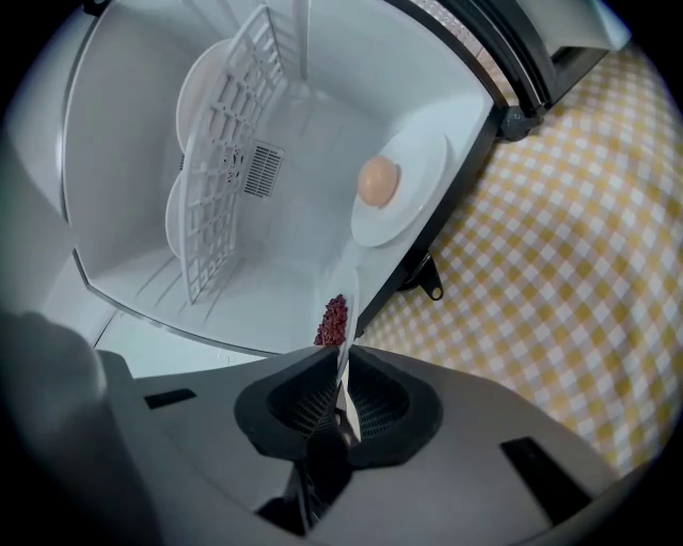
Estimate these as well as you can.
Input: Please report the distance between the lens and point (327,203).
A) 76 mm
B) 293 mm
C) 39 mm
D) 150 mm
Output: B
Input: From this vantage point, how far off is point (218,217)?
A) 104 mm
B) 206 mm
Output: B
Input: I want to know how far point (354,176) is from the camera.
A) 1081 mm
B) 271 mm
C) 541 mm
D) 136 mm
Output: B
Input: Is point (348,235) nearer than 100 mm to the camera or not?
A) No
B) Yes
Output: A
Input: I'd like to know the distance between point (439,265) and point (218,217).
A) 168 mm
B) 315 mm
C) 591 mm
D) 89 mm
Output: B
